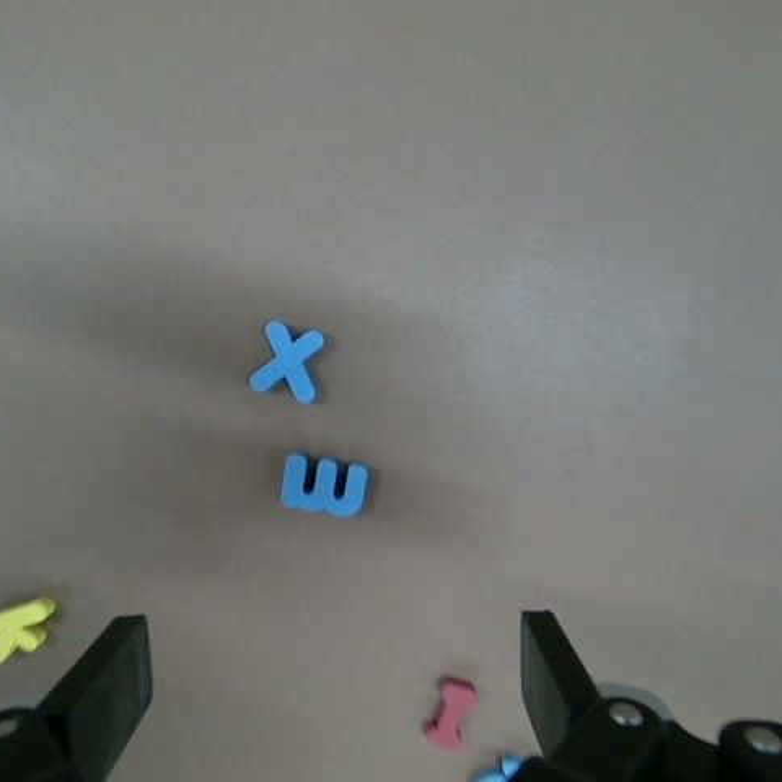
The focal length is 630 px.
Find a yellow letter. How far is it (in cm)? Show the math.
Position in the image: (18, 628)
Edge pixels: (13, 606), (31, 652)
Size in pixels = sqrt((31 - 13)^2 + (652 - 606)^2) = 49 px
Physical size: about 2.3 cm
Depth = focal length * physical size / size in pixels = 630 * 2.3 / 49 = 29.6 cm
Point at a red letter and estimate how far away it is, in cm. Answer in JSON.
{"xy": [452, 711], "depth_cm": 29.4}
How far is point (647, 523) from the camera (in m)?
0.290
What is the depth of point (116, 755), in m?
0.130
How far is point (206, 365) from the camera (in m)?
0.286
